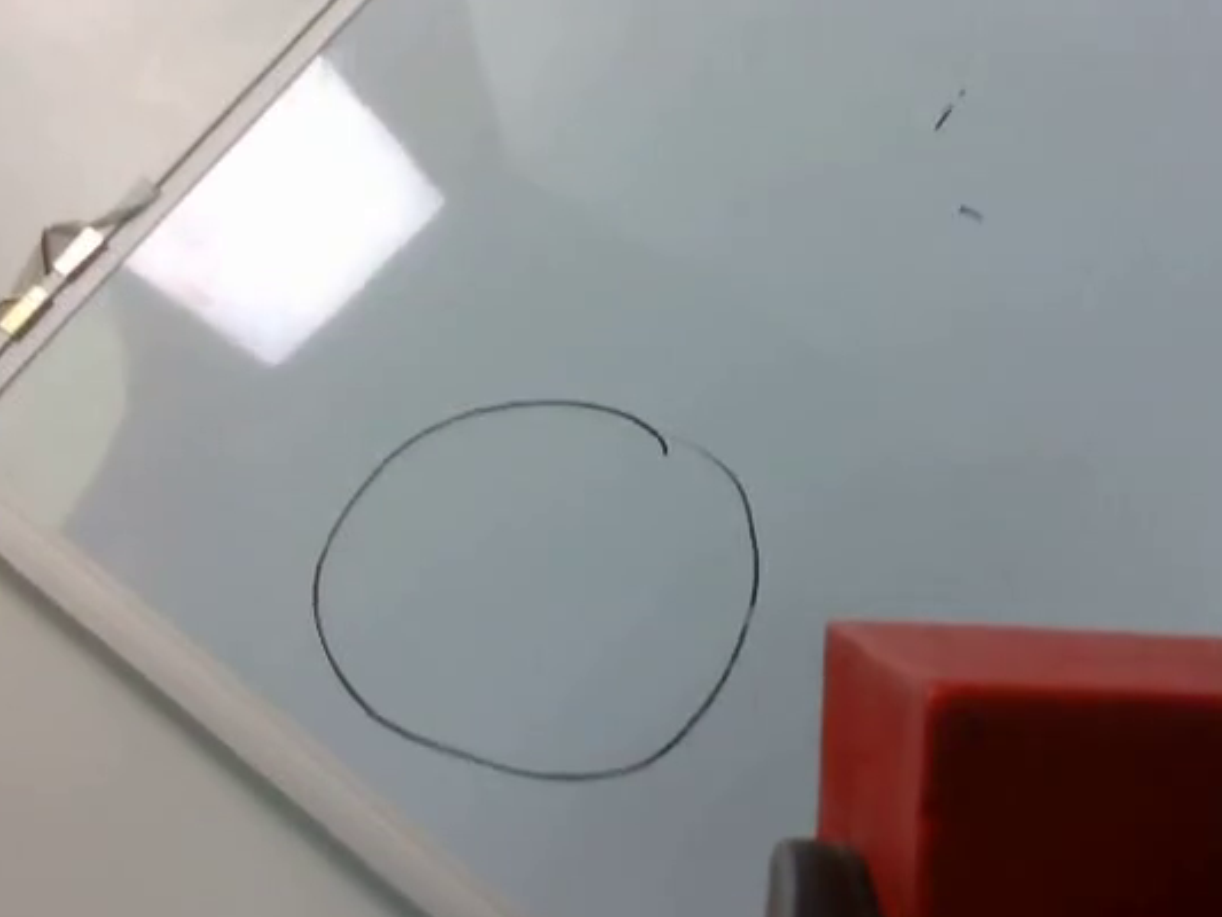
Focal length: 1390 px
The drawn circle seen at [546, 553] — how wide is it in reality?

0.133 m.

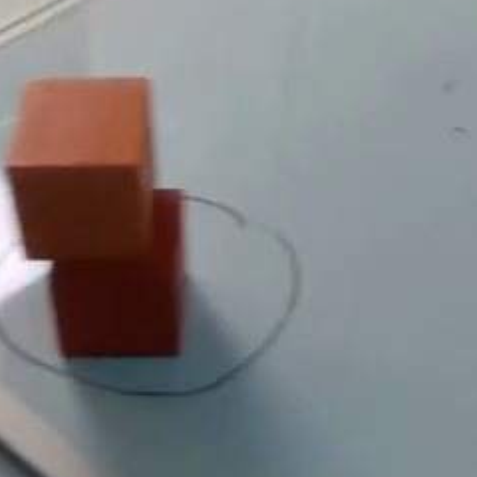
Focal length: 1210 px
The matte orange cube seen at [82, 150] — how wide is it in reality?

0.051 m.

